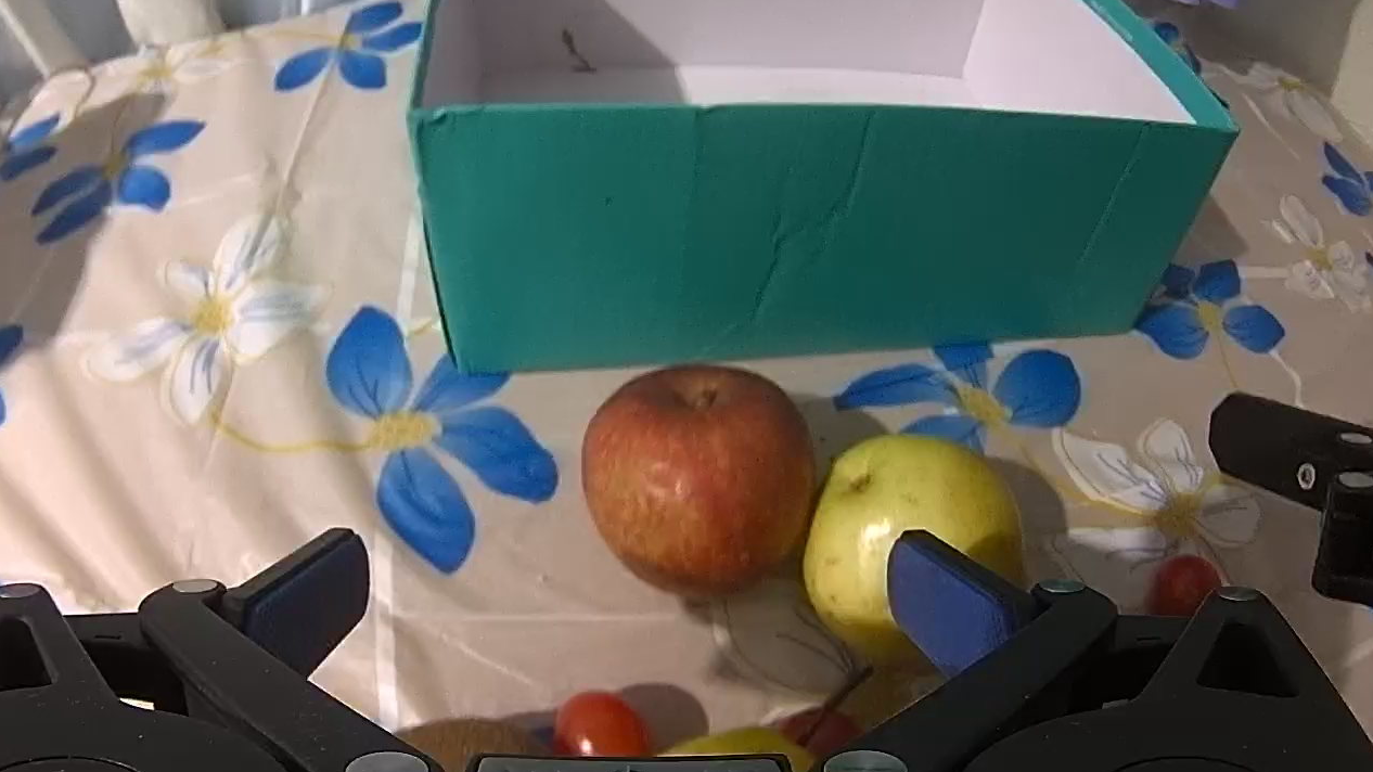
the apple at (697, 459) real width: 6.1 centimetres
